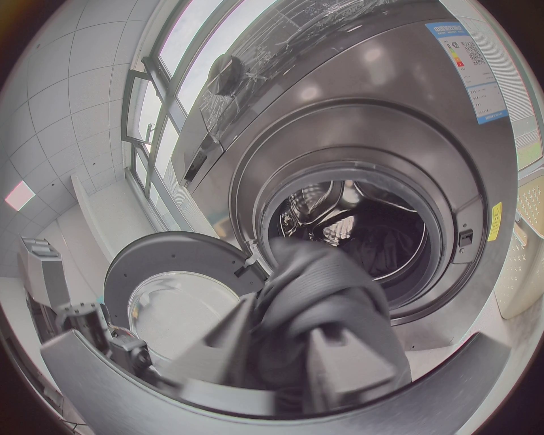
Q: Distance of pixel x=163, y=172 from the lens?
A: 1.982 m
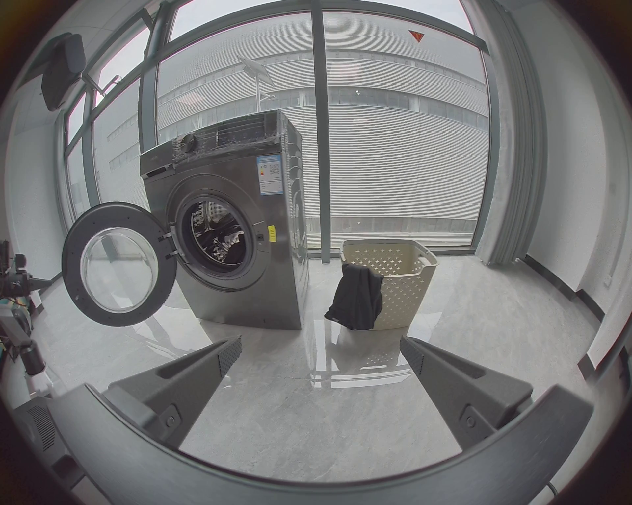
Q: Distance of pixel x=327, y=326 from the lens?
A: 0.763 m
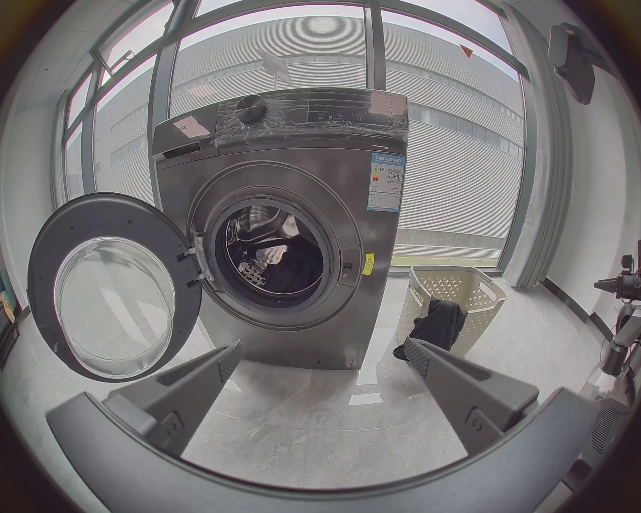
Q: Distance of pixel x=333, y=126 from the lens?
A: 0.259 m
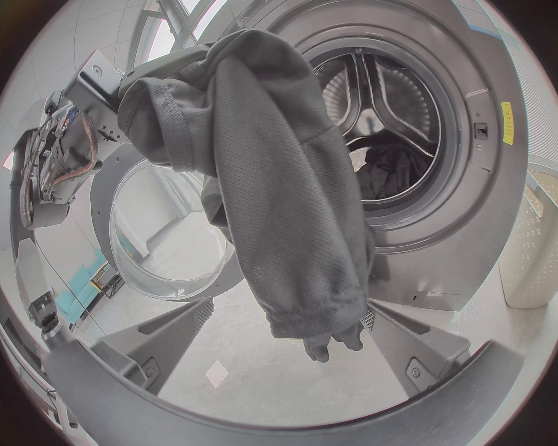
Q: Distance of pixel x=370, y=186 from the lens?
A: 0.333 m
